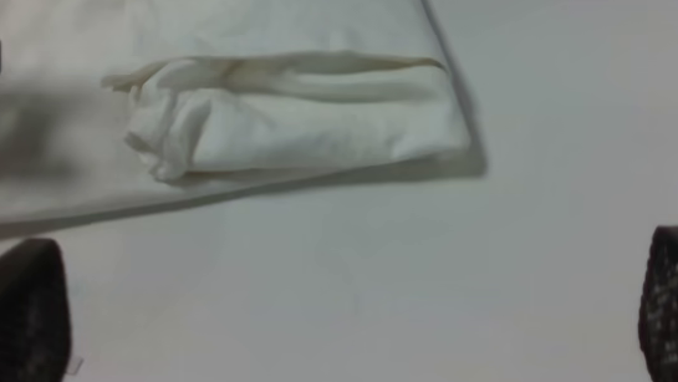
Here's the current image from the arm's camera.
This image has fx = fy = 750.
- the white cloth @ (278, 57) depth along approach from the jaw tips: 13 in
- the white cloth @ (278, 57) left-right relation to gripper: left
